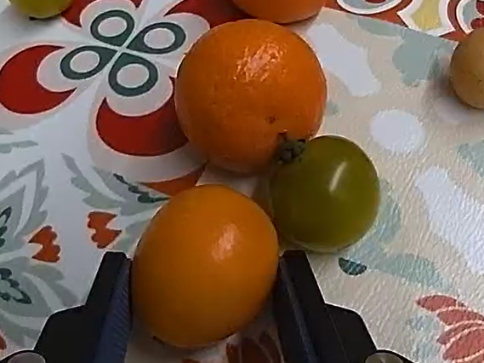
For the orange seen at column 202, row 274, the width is 30 millimetres.
